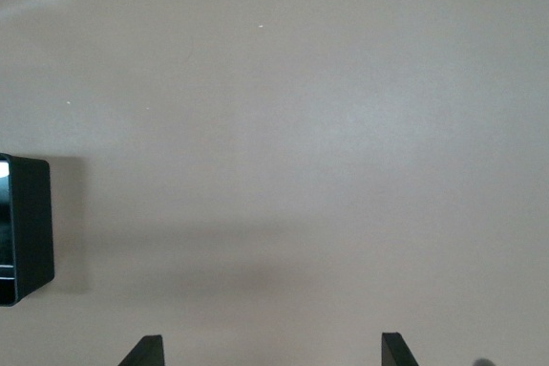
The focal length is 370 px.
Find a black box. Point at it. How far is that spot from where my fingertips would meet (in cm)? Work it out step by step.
Where the fingertips would meet: pixel (273, 339), depth ≈ 16.4 cm
Black box: pixel (22, 268), depth ≈ 58.6 cm
Forward = object depth − fingertip depth = 58.6 − 16.4 = 42.2 cm
Right of the fingertips ≈ -42.9 cm
Down from the fingertips ≈ 4.1 cm
Distance = √(forward² + right² + down²) = √(42.2² + (-42.9)² + 4.1²) = 60.3 cm
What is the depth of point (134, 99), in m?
0.646
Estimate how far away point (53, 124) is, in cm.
65.5
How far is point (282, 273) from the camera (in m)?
0.672
